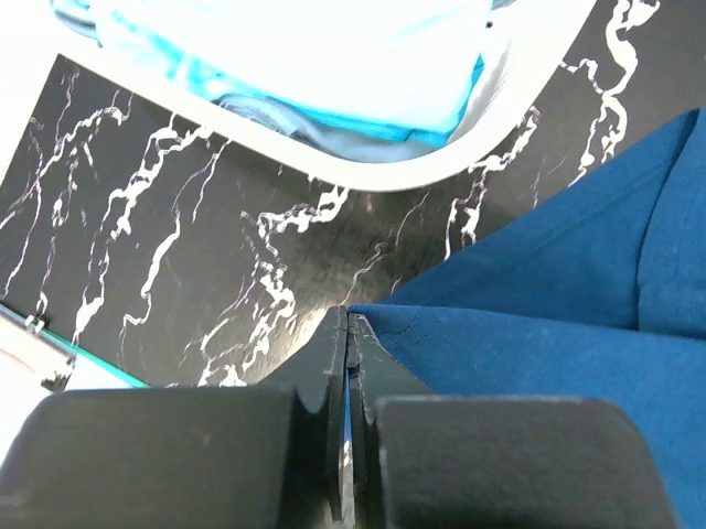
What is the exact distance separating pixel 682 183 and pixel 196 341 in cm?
31.9

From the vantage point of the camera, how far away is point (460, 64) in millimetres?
209

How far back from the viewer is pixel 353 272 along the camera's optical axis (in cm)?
28.0

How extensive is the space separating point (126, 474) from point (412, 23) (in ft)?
0.755

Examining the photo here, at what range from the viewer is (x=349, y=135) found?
9.27 inches

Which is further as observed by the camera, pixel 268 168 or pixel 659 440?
pixel 268 168

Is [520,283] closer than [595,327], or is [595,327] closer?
[595,327]

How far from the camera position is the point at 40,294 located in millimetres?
314

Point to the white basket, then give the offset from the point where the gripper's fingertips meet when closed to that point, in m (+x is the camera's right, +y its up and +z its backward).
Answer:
(364,165), offset (0.006, 0.066, -0.047)

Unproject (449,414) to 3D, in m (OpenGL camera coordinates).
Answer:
(0.007, -0.011, -0.034)

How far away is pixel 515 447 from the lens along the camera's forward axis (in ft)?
0.105

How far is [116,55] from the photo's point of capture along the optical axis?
0.723 feet

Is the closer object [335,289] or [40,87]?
[335,289]

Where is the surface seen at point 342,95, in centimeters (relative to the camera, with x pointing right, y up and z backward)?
(-0.6, 9.0, -22.1)

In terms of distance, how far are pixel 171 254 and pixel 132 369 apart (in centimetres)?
8.5

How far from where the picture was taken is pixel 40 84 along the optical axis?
327mm

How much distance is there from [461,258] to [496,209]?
0.038m

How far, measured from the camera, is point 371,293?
0.911 ft

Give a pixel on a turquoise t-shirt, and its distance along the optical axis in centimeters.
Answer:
(275, 66), 22.5 centimeters
